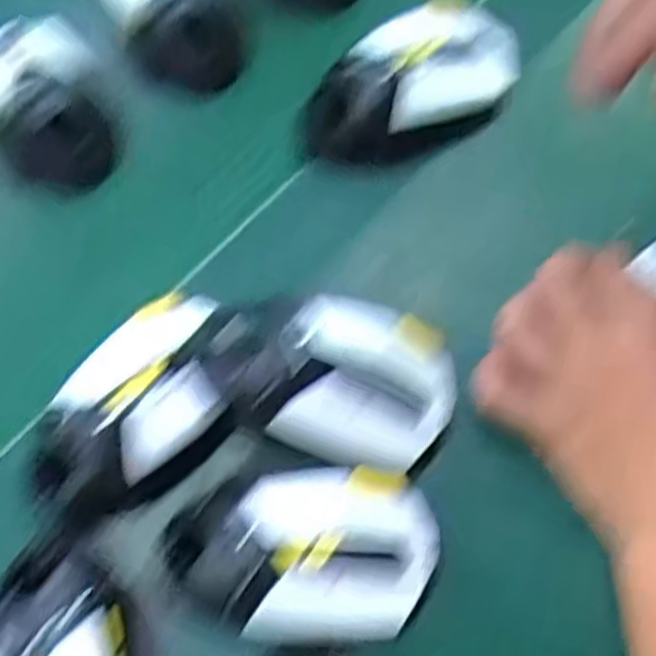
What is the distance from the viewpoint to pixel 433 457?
398 mm

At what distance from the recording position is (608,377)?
0.364 m

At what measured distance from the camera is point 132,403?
387 millimetres

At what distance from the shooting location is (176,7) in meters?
0.496

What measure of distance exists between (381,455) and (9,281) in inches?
11.74

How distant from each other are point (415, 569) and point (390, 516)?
0.082 feet

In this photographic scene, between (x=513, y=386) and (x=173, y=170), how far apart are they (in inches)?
10.11

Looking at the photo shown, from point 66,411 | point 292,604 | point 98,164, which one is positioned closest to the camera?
point 292,604

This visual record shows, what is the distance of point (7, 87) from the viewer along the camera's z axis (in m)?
0.489

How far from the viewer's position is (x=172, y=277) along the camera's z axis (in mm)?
536

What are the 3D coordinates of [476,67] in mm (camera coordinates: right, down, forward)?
(80, -140, 454)

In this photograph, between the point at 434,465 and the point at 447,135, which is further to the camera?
the point at 447,135

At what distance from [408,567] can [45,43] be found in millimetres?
362

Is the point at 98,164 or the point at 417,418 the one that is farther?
the point at 98,164

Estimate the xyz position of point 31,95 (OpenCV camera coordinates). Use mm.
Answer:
(-165, -129, 483)

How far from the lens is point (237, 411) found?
1.277 feet

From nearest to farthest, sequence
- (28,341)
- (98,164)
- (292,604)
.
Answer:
(292,604) < (98,164) < (28,341)

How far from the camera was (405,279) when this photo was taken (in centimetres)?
46.8

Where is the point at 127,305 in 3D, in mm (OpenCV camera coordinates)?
(-128, -14, 548)

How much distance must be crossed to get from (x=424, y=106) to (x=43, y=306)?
27.6cm

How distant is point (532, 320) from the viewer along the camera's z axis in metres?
0.380

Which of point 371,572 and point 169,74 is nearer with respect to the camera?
point 371,572

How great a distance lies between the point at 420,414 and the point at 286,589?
9.9cm
